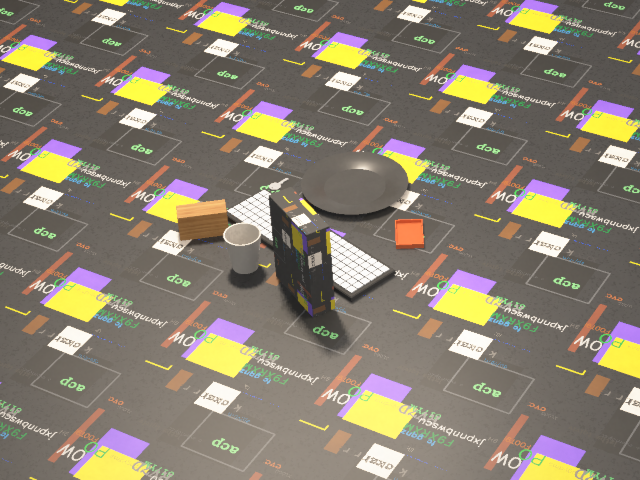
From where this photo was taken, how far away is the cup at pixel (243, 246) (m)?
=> 3.50
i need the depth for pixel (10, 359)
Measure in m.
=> 3.39
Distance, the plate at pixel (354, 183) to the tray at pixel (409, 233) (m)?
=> 0.23
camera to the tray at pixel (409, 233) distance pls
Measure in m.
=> 3.64
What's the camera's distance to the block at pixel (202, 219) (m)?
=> 3.64
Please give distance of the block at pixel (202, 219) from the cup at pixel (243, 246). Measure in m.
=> 0.18
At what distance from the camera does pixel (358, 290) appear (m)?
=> 3.48
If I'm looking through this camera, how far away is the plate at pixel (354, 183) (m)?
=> 3.80
